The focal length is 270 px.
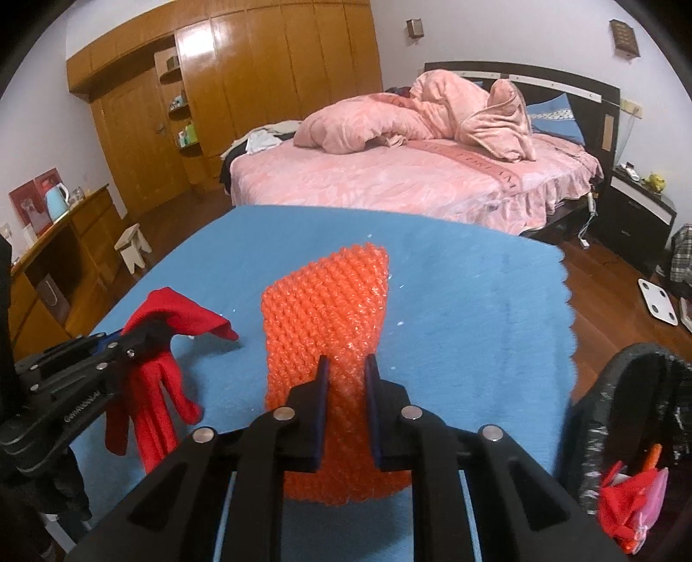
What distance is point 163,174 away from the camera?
2525 mm

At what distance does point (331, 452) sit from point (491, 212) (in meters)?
0.748

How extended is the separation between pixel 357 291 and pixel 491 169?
79.8cm

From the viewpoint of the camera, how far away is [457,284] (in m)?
0.252

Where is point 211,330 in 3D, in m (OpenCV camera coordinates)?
(-0.097, 0.025, 0.174)

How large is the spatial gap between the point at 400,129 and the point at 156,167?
3.163 metres

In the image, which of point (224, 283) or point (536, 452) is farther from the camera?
point (224, 283)

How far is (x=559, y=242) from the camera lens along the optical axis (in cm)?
100.2

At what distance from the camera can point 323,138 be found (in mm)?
893

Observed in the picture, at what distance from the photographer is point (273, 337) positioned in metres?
0.153

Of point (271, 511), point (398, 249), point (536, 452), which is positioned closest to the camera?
point (271, 511)

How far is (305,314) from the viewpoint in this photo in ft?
0.494

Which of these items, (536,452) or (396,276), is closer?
(536,452)

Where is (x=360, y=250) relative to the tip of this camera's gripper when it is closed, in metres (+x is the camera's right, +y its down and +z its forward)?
(0.008, -0.064, 0.033)

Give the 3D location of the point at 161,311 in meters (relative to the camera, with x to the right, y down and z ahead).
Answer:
(-0.125, 0.011, 0.148)

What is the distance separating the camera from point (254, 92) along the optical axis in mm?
2129

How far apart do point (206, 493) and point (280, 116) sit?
127.89 inches

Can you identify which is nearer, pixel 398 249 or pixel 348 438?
pixel 348 438

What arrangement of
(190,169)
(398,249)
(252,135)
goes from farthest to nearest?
(190,169) → (252,135) → (398,249)

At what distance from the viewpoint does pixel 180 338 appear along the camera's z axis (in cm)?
24.7

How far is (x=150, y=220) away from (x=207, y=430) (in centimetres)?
339.9

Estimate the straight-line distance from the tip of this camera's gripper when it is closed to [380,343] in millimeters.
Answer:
90

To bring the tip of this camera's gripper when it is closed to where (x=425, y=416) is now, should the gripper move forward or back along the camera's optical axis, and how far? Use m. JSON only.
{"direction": "back", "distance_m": 0.056}

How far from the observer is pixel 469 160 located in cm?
72.7

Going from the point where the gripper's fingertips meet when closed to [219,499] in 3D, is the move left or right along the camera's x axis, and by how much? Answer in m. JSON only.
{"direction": "left", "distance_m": 0.036}

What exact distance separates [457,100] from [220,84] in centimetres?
250.8

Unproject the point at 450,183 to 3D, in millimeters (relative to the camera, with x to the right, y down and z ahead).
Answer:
(263, -284, 597)
